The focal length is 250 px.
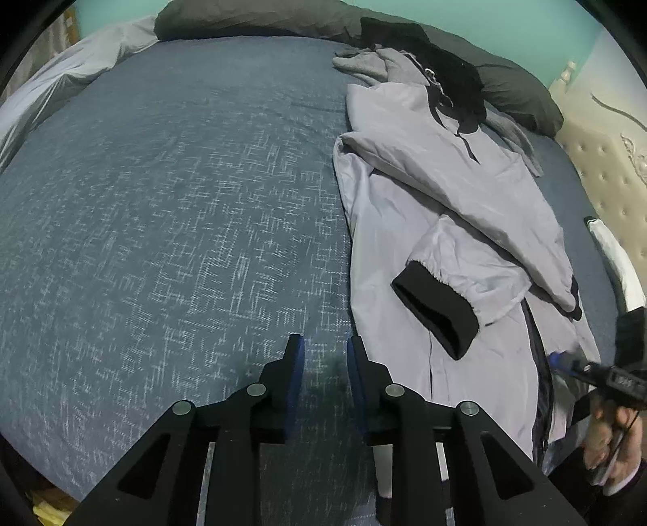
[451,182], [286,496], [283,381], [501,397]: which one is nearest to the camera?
[283,381]

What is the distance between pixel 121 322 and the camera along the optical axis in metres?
0.146

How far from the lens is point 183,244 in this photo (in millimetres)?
185

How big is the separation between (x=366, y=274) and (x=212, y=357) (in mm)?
133

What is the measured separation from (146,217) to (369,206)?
0.690 feet

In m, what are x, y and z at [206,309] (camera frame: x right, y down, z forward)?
(-0.086, 0.020, 0.170)

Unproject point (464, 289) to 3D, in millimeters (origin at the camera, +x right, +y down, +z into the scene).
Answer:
(130, 7, 207)

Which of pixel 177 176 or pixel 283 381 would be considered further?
pixel 177 176

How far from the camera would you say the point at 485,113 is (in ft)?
1.438

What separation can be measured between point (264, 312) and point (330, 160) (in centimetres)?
18.6

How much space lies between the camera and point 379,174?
25.5cm

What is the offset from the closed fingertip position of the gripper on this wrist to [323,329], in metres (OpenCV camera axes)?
(0.000, 0.001, 0.052)

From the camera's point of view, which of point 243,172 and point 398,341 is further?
point 243,172

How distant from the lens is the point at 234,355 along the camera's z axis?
0.529ft

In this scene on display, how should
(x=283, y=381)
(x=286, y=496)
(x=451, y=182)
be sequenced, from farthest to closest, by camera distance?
(x=451, y=182) > (x=286, y=496) > (x=283, y=381)

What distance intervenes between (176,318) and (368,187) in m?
0.206

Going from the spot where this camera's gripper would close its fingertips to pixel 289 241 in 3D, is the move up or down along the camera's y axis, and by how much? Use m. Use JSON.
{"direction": "up", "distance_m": 0.068}

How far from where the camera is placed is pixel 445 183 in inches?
10.15

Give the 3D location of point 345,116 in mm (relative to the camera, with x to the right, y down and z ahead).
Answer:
(32, -246, 317)

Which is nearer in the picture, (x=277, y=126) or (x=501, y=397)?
(x=501, y=397)

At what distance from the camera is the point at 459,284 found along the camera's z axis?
0.208 m

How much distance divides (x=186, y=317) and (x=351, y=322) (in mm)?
124

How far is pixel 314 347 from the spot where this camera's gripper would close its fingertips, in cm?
4.7

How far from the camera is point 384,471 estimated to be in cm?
14.2

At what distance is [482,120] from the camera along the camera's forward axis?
0.444m

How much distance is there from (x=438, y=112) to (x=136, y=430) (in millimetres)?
658

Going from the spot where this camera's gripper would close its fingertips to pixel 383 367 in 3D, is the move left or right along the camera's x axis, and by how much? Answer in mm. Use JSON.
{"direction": "right", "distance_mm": 24}
